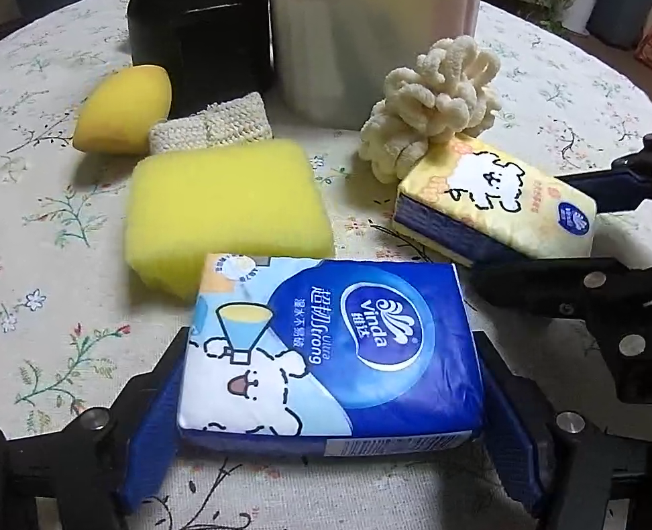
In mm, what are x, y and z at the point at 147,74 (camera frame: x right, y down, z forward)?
(-83, -86, 163)

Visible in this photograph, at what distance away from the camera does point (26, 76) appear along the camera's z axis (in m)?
0.235

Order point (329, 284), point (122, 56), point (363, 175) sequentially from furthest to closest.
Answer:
point (122, 56) > point (363, 175) > point (329, 284)

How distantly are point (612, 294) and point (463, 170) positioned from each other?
0.244ft

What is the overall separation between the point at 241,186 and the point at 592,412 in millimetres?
141

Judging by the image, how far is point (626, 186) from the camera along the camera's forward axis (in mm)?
134

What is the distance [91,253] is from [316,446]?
11.1cm

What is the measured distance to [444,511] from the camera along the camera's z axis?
9.4 cm

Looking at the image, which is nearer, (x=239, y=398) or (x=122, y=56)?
(x=239, y=398)

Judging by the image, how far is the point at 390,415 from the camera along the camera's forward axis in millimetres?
90

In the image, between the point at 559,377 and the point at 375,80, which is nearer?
the point at 559,377

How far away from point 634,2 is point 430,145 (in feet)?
8.998

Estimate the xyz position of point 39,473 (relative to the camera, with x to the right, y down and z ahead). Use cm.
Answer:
(-5.7, 4.3, 6.1)

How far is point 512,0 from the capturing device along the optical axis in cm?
185.1

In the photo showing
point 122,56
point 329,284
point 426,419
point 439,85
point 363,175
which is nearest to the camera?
point 426,419

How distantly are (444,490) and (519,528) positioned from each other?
0.086 ft

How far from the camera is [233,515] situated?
0.300 feet

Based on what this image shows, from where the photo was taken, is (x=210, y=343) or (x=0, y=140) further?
(x=0, y=140)

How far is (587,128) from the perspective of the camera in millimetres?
230

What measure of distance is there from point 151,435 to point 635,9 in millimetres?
2905

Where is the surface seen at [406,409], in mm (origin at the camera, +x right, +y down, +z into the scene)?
(18, 34, 90)

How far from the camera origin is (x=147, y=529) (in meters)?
0.086

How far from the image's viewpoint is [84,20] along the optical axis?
1.026 feet
